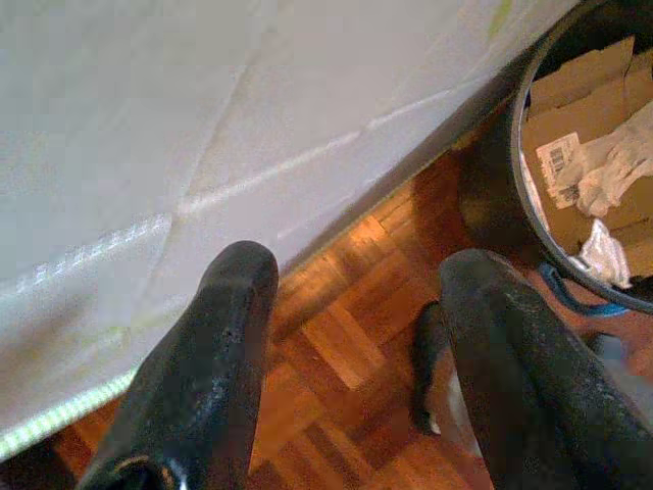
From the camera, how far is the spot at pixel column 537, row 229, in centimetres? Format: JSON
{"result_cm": 43.0}
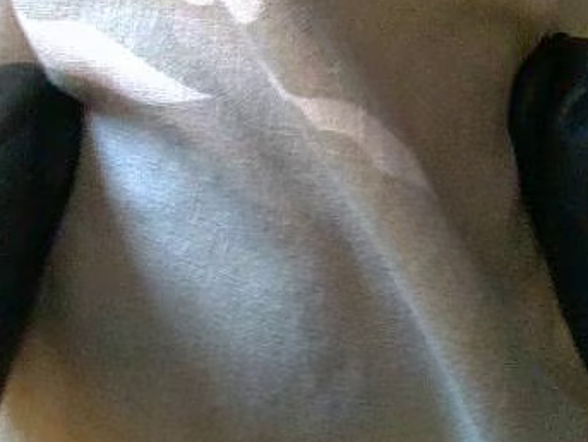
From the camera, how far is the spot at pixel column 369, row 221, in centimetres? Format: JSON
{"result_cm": 7.7}
